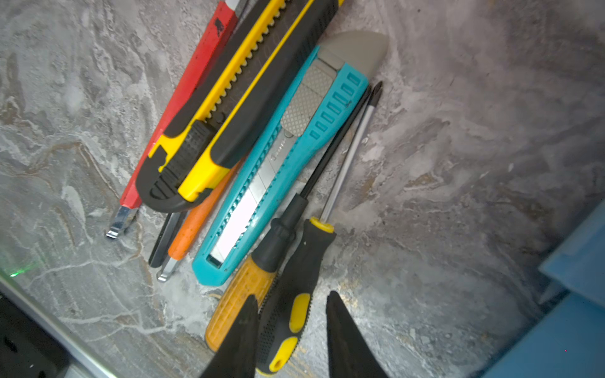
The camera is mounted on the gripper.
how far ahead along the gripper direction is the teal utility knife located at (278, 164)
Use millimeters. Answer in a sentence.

The forward offset of the teal utility knife located at (278, 164) from the gripper's fingertips along the approach axis is 48mm.

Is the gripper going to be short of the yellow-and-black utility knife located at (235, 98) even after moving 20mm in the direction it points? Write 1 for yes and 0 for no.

1

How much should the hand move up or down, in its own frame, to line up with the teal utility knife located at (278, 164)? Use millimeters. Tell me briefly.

You'd move 45mm up.

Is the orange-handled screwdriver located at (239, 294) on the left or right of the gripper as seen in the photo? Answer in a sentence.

Horizontally, the orange-handled screwdriver located at (239, 294) is offset from the gripper to the left.

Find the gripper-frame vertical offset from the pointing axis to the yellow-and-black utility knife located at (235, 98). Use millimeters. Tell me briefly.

Move 77mm up.

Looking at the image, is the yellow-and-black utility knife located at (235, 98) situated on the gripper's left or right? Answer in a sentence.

To center on the yellow-and-black utility knife located at (235, 98), the arm must translate left.

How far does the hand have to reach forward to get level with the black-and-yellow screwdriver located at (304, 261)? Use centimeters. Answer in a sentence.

In the gripper's forward direction, the gap from the tips to the black-and-yellow screwdriver located at (304, 261) measures 2cm.

